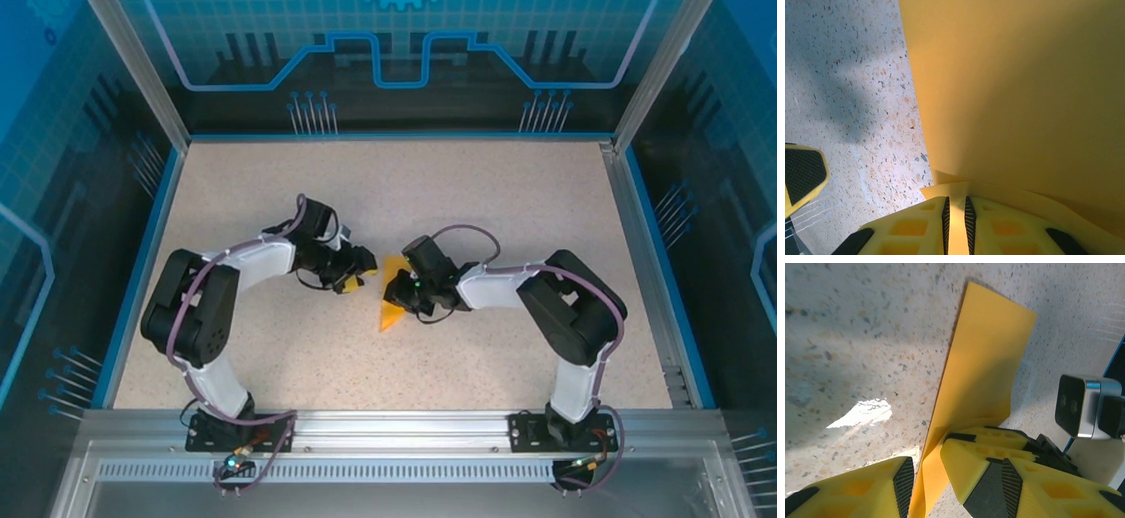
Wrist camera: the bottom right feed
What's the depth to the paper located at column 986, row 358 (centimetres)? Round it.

16 centimetres.

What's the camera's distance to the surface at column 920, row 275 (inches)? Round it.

4 inches.

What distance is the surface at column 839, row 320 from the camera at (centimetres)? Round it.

8 centimetres.

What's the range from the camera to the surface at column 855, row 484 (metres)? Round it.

0.07 metres.

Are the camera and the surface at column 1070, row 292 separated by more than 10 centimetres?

Yep.

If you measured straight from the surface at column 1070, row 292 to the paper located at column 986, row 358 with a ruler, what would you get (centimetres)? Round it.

13 centimetres.

